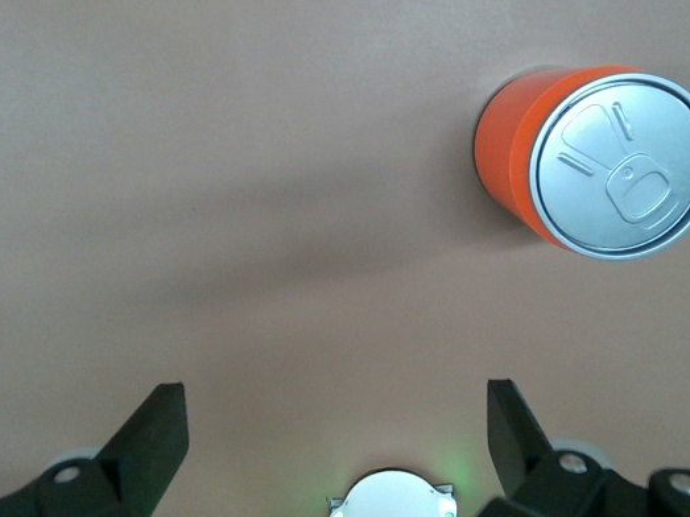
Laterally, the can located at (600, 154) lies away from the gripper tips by 0.21m to the right.
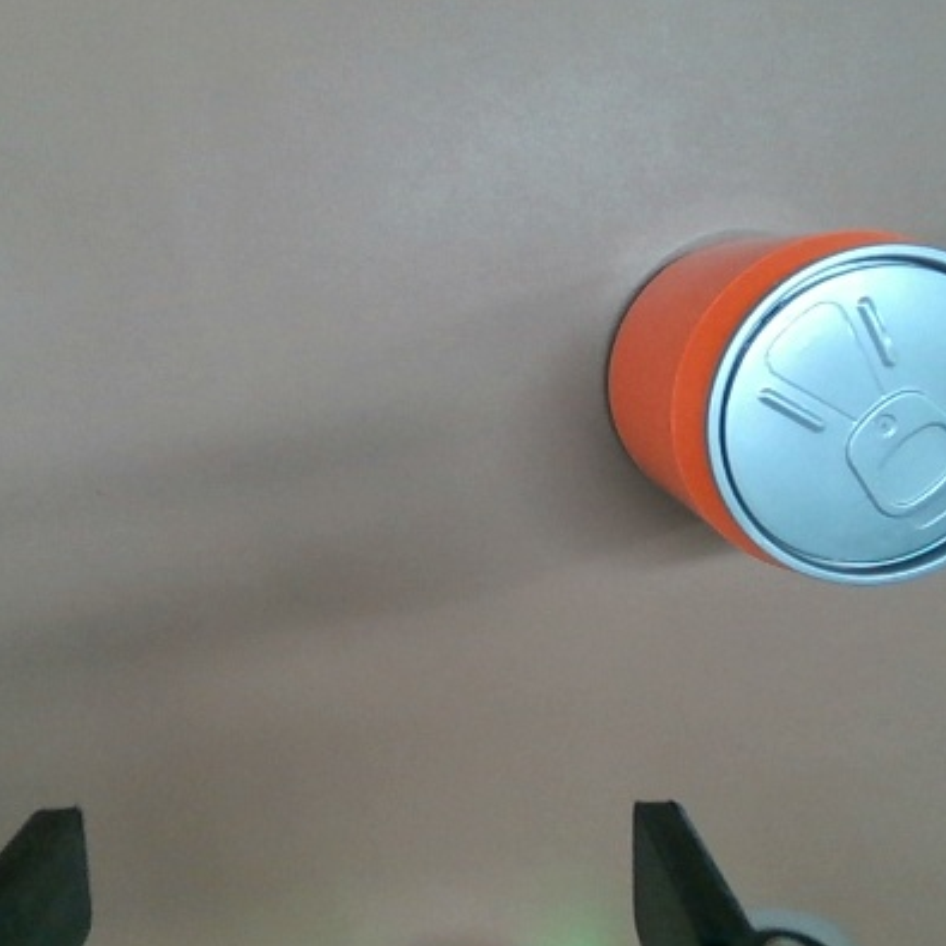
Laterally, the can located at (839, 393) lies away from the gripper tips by 0.21m to the right.
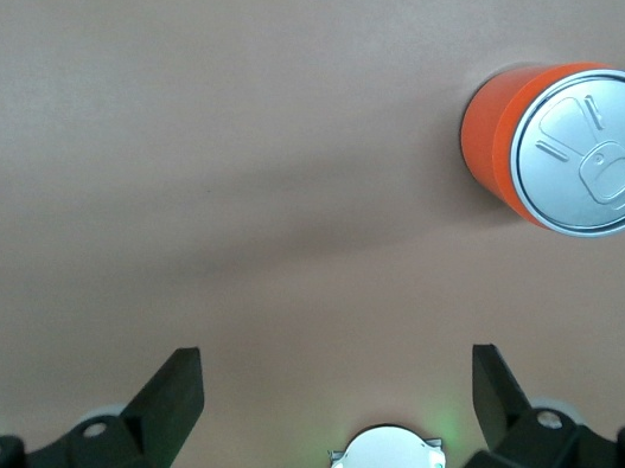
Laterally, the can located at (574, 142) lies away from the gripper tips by 0.21m to the right.
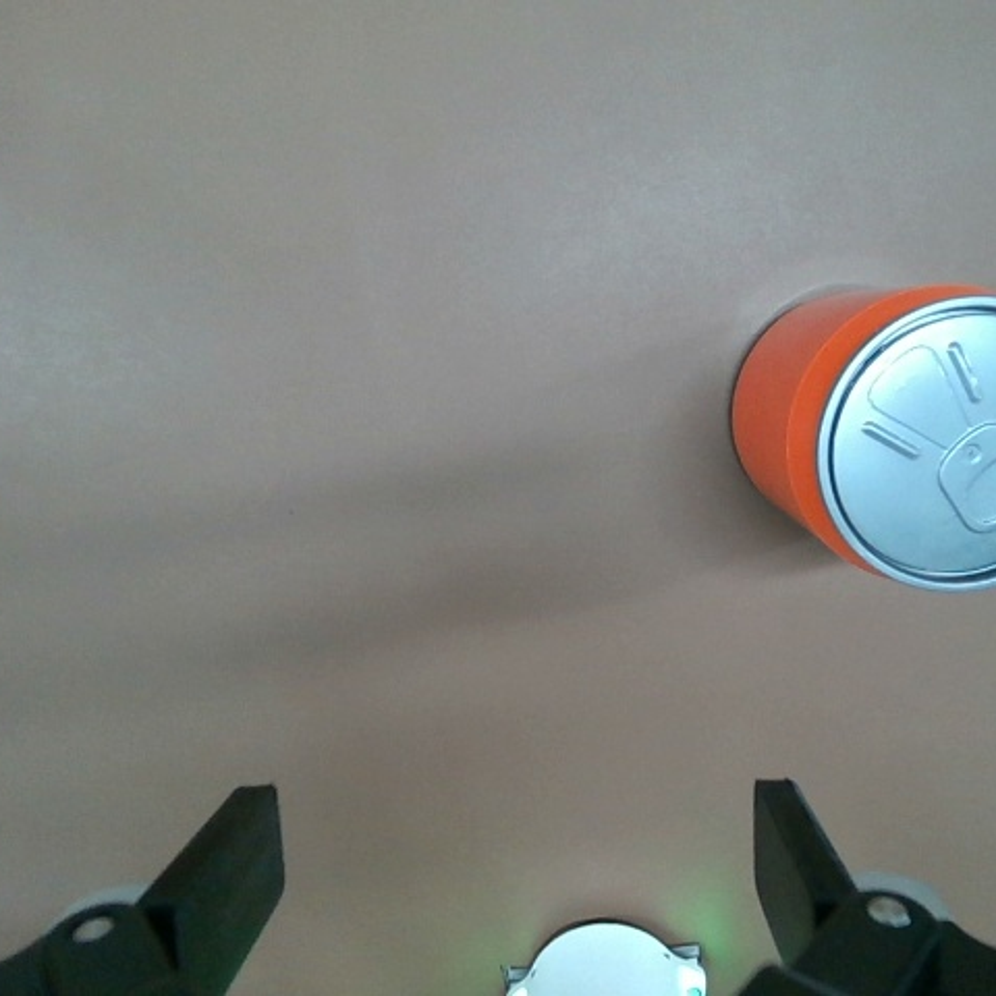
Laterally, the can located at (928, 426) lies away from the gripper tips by 0.21m to the right.
